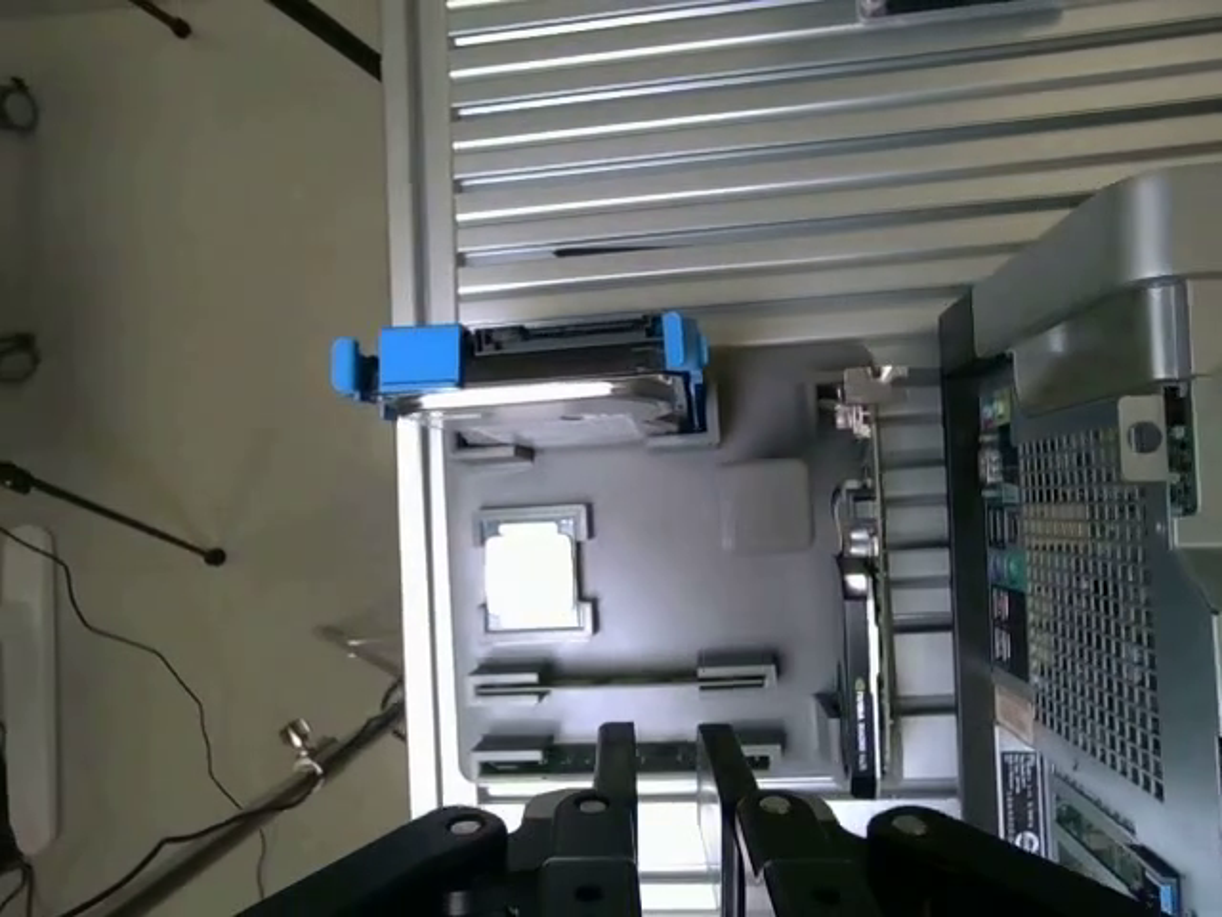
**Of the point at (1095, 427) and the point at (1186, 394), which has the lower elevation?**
point at (1095, 427)

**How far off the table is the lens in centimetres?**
37.6

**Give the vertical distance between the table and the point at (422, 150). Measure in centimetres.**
0.0

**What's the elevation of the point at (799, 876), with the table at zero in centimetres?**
28.8

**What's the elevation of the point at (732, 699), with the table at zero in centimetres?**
0.0

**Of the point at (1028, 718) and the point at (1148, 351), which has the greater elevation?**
point at (1148, 351)

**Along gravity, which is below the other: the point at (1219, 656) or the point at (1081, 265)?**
point at (1081, 265)

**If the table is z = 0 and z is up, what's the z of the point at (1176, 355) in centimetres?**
15.8

